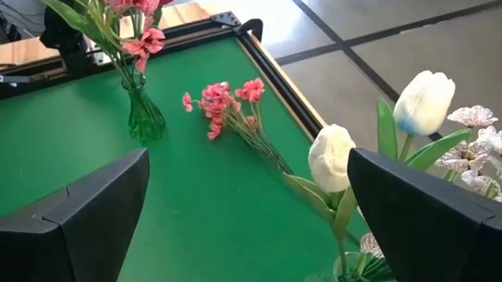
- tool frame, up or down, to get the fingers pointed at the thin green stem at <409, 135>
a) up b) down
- b)
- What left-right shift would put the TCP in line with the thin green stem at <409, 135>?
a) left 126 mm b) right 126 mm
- b)
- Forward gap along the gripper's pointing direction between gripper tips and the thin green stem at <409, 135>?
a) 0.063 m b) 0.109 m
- b)
